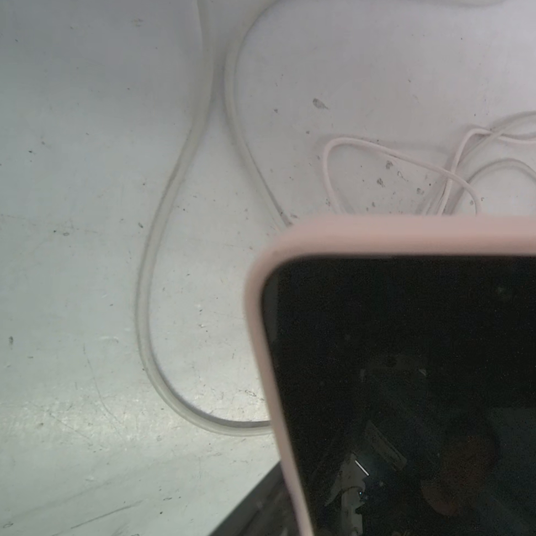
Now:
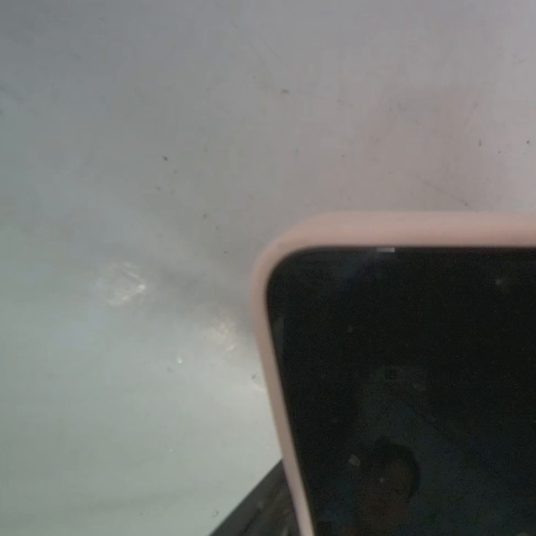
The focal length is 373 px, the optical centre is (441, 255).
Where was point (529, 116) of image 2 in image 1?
[20, 130]
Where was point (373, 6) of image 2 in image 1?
out of view
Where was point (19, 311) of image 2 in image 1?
out of view
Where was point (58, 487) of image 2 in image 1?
out of view
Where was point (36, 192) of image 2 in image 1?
out of view
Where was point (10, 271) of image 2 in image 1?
out of view
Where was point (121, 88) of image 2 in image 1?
out of view
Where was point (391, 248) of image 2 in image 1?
moved
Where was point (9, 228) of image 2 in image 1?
out of view
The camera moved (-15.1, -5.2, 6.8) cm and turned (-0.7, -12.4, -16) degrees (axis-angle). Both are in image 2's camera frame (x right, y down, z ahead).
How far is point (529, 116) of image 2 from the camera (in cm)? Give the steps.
Match in image 1: (20, 130)
Lens distortion: small, but non-square pixels can throw off triangulation
Depth by eye ~ 12.4 cm
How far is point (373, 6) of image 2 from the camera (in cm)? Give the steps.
Match in image 1: out of view, so can't triangulate
Depth by eye ~ 10.0 cm
